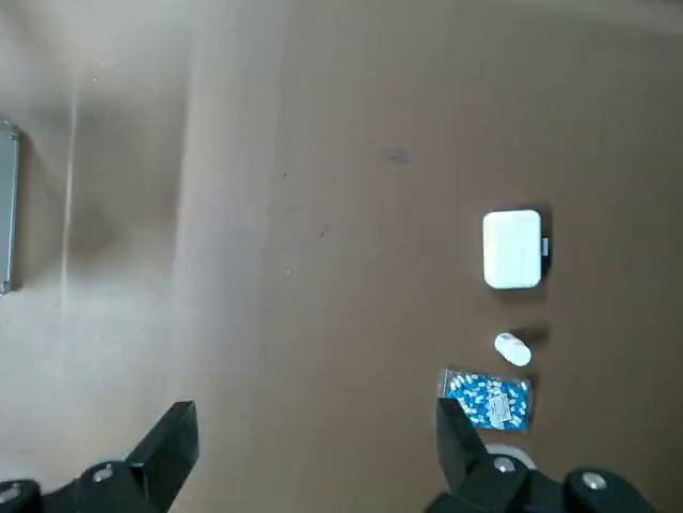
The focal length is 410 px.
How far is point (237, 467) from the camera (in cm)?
64.5
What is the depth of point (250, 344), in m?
0.62
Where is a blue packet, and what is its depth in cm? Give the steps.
Location: (494, 401)
Opposite edges: (442, 396), (530, 406)
Apparent span = √((530 - 442)² + (406 - 396)²) = 89 px
True span ≈ 13.5 cm
Depth = focal length × true span / apparent span = 410 × 13.5 / 89 = 62.2 cm
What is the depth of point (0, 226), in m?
0.57
